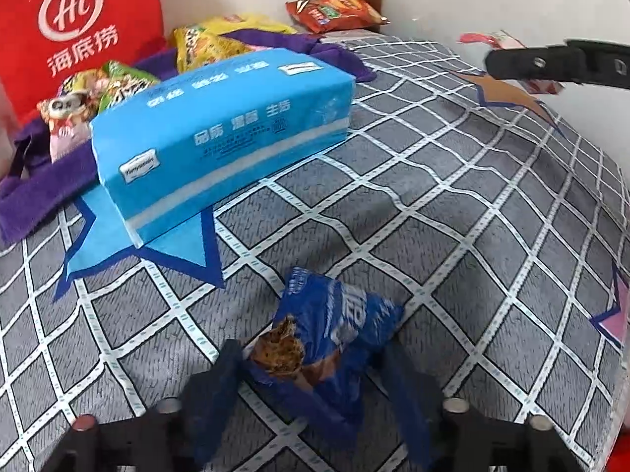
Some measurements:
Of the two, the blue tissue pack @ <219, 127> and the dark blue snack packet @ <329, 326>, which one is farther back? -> blue tissue pack
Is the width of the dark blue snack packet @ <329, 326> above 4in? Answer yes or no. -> no
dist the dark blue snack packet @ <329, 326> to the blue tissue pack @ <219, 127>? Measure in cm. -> 10.8
